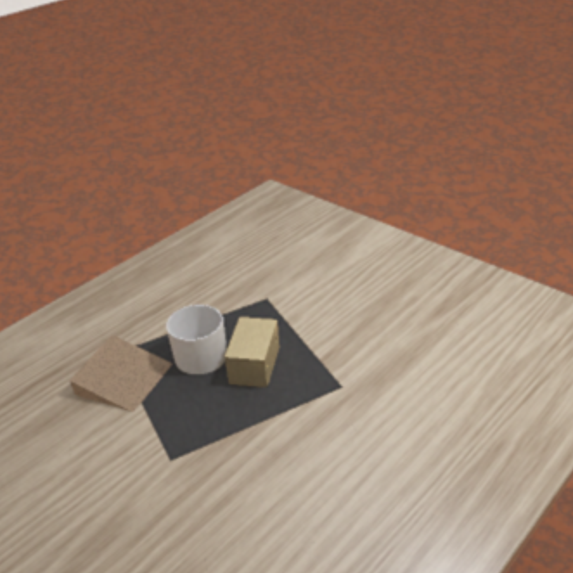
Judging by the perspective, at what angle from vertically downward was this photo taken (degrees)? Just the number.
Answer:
54
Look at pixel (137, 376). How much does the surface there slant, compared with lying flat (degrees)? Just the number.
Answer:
16
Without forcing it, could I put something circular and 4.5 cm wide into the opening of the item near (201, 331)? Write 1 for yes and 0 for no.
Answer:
1
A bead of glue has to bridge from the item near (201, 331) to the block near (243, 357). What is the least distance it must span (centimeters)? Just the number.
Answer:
1.8
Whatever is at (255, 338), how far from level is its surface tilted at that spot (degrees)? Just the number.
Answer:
0
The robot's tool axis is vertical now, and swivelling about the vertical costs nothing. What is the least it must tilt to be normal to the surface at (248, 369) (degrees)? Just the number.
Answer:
90
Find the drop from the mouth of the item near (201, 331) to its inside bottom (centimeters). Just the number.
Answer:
6.7
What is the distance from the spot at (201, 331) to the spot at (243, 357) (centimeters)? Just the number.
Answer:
13.7
